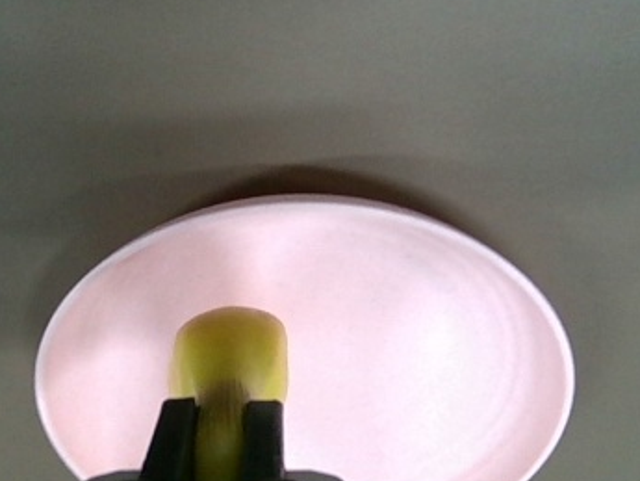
Question: Estimate the camera's range to the pink plate seen at (414,327).
(1) 27 centimeters
(2) 17 centimeters
Answer: 1

Question: Find the depth of point (637,439).
(1) 64 centimeters
(2) 17 centimeters
(3) 33 centimeters
Answer: 3

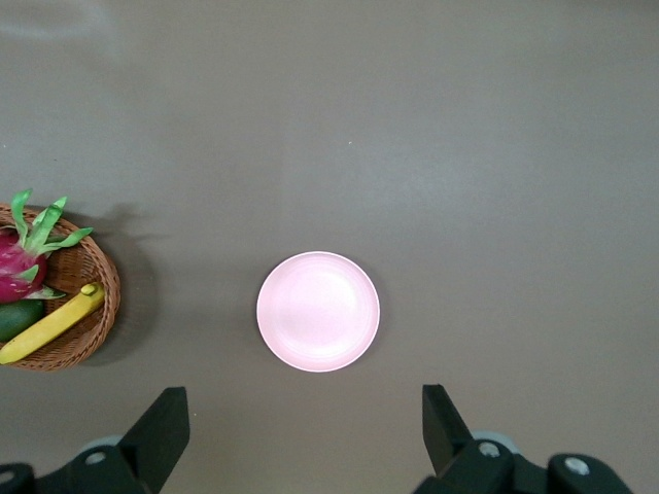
Question: Estimate the camera's range to the pink plate seen at (319,312).
(1) 65 centimeters
(2) 7 centimeters
(3) 31 centimeters
(4) 15 centimeters
Answer: 1

Question: Find the depth of point (586,181).
(1) 64 centimeters
(2) 140 centimeters
Answer: 1

